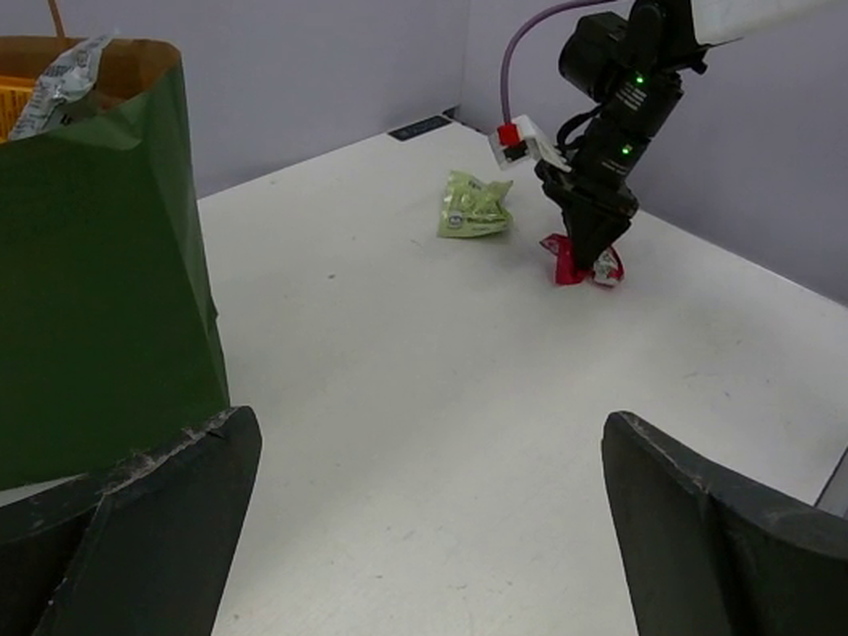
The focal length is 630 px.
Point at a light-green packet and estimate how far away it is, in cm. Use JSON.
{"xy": [473, 211], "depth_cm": 74.6}
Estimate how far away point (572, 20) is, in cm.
81.8
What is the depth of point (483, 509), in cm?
47.6
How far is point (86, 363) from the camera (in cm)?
39.0
